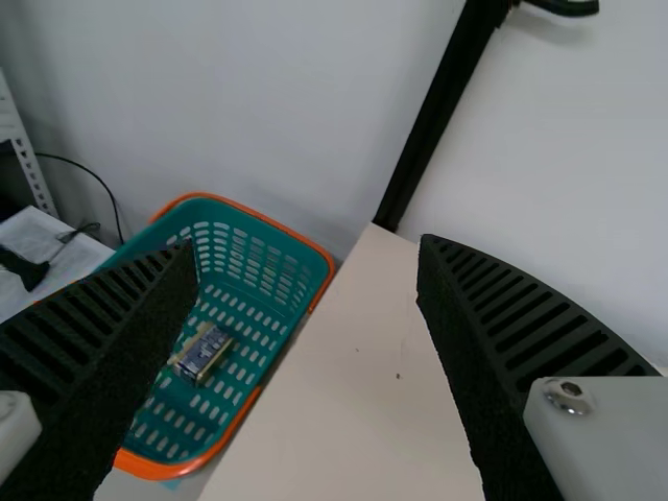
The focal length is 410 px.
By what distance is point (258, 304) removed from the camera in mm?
776

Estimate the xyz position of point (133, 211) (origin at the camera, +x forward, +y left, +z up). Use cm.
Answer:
(104.4, 51.8, 8.4)

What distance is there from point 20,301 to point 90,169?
41.6 centimetres

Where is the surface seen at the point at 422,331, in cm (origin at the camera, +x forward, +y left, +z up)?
(55.2, -12.0, -11.9)

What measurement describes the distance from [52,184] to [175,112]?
2.039 ft

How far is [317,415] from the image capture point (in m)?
0.45

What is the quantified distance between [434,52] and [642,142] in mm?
281

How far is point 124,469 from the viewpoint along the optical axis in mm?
417

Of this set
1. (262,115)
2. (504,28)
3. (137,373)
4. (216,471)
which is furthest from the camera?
(262,115)

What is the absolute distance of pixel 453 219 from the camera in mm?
673

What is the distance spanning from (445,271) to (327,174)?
0.62 meters

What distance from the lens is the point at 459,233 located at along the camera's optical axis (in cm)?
68.3

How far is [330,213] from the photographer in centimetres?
77.5

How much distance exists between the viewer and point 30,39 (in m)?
0.80

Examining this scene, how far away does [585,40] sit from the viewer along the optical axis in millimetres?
462

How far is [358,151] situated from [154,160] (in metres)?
0.48

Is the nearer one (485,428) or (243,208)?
(485,428)

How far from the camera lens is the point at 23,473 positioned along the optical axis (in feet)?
0.20

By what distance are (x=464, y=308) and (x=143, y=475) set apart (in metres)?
0.44

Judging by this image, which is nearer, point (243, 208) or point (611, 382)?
point (611, 382)

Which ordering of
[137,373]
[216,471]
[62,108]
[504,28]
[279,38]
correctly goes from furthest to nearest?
[62,108] → [279,38] → [504,28] → [216,471] → [137,373]

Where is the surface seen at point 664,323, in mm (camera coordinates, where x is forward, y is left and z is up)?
(621, -509, -122)
